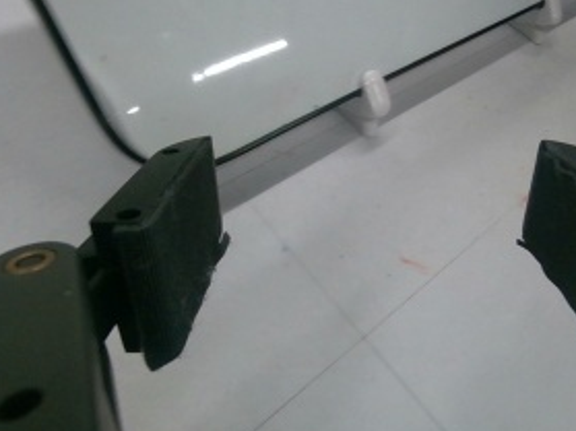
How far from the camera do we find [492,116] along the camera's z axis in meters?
0.255

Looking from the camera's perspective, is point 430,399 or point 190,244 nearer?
point 190,244

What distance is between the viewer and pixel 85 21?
0.500 ft

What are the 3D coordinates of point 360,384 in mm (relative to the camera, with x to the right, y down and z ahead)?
(28, 64, 168)

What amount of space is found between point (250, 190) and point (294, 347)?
0.245 ft

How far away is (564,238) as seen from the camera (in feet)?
0.291

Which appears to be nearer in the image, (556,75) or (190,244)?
(190,244)

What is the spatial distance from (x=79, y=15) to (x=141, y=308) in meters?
0.114

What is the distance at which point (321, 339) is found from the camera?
17.6 cm

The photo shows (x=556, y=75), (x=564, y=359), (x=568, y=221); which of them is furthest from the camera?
(x=556, y=75)

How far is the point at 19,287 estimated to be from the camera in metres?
0.071

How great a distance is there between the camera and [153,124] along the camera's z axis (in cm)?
16.9

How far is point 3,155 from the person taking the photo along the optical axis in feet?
0.689

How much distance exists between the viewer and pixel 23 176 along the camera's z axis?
0.205 meters

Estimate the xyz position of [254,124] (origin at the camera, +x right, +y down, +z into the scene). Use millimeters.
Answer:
(-13, -38, 189)

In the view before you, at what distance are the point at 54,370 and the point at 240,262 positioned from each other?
13.5 cm

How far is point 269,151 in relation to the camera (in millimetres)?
224

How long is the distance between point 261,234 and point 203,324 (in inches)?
1.79

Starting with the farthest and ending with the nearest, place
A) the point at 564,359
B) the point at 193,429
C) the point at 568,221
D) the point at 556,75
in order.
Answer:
the point at 556,75
the point at 564,359
the point at 193,429
the point at 568,221

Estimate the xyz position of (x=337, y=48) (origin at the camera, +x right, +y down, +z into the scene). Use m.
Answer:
(0.023, -0.076, 0.202)

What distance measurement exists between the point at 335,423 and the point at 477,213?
12.2 cm

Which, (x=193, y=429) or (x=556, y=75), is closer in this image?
(x=193, y=429)
